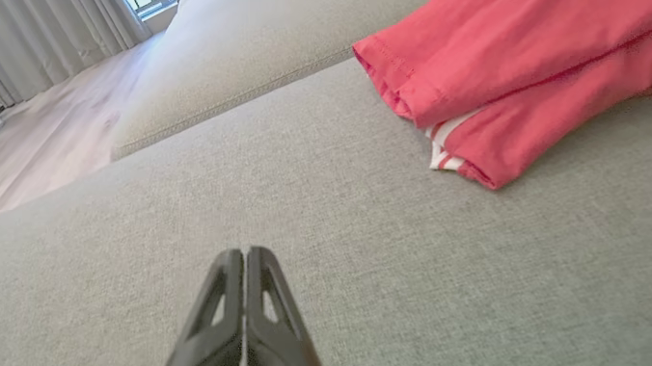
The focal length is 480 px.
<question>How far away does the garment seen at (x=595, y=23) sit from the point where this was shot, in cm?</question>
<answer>25.1 cm</answer>
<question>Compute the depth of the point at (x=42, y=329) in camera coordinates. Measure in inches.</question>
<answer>9.6 in</answer>
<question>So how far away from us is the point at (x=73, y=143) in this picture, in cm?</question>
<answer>196.3 cm</answer>
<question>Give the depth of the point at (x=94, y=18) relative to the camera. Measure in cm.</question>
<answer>344.5 cm</answer>
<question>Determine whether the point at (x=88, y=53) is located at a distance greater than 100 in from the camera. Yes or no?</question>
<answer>yes</answer>
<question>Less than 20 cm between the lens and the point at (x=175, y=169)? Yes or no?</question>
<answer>no</answer>
